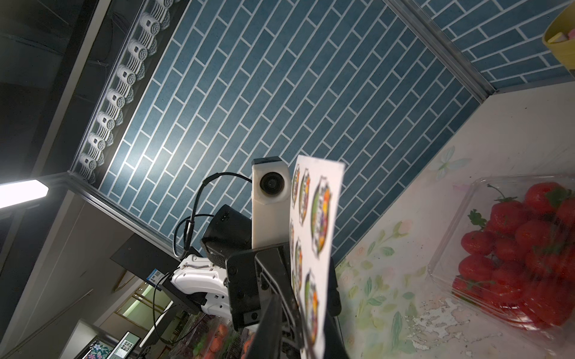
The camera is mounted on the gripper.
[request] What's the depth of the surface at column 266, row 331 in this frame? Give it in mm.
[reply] Approx. 70 millimeters
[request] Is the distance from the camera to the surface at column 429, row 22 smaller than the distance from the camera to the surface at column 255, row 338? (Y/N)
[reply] N
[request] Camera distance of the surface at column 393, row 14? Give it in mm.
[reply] Approx. 570 millimeters
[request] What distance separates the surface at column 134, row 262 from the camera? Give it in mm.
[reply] Approx. 776 millimeters
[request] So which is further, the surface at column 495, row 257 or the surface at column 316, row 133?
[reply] The surface at column 316, row 133
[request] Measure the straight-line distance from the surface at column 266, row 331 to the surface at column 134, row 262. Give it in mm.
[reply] Approx. 949 millimeters
